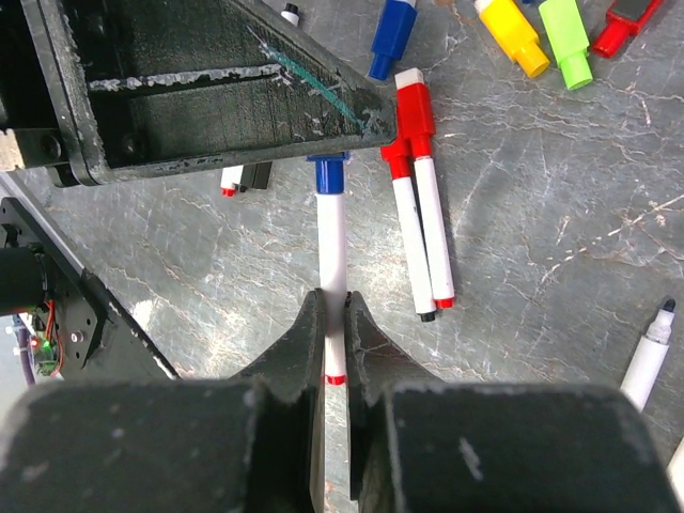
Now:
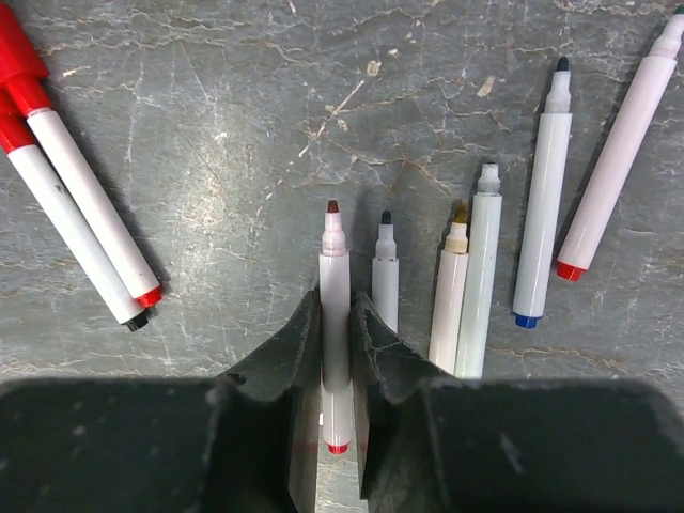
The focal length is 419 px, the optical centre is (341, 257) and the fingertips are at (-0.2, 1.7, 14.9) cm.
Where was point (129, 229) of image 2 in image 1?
[448, 250]
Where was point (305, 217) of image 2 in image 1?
[595, 284]
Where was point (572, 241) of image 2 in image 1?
out of view
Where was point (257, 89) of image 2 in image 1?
[590, 175]
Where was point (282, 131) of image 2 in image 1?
[600, 212]
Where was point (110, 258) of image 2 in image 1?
[430, 266]
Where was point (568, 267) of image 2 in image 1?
out of view
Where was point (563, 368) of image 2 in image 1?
out of view
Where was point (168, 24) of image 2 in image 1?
[535, 115]
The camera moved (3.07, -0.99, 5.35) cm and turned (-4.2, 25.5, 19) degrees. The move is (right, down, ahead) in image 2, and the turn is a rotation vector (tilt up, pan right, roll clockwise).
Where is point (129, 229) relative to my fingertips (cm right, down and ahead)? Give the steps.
Match in image 1: (448, 250)
Lens distortion: small
With the camera's turn undone = (448, 250) rotated by (4.2, -25.5, -19) degrees = (248, 216)
Parallax in x = 248 - 129 = 119 px
Pixels from centre = 248 - 341 = -93 px
Depth = (focal length * move right - pixels from centre * move ahead) / parallax = (419 * 3.07 - (-93) * 5.35) / 119 = (1286.33 - (-497.55)) / 119 = 1783.88 / 119 = 15.0 cm
Right of the camera = (x - centre x) * depth / focal length = (129 - 341) * 15.0 / 419 = -7.6 cm
Down from the camera = (y - centre y) * depth / focal length = (229 - 257) * 15.0 / 419 = -1.0 cm
From the fingertips = (right, down, depth) - fingertips = (-7.6, -1.0, 15.0) - (-0.2, 1.7, 14.9) = (-7.4, -2.7, 0.1) cm
If I closed now, would that point be between the fingertips? no
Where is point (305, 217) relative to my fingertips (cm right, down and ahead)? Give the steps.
Match in image 1: (595, 284)
Lens distortion: small
With the camera's turn undone = (595, 284) rotated by (4.2, -25.5, -19) degrees = (377, 207)
Parallax in x = 377 - 305 = 72 px
Pixels from centre = 377 - 341 = 36 px
Depth = (focal length * move right - pixels from centre * move ahead) / parallax = (419 * 3.07 - 36 * 5.35) / 72 = (1286.33 - 192.6) / 72 = 1093.73 / 72 = 15.2 cm
Right of the camera = (x - centre x) * depth / focal length = (305 - 341) * 15.2 / 419 = -1.3 cm
Down from the camera = (y - centre y) * depth / focal length = (217 - 257) * 15.2 / 419 = -1.5 cm
From the fingertips = (right, down, depth) - fingertips = (-1.3, -1.5, 15.2) - (-0.2, 1.7, 14.9) = (-1.1, -3.2, 0.3) cm
If I closed now, would that point be between the fingertips? no
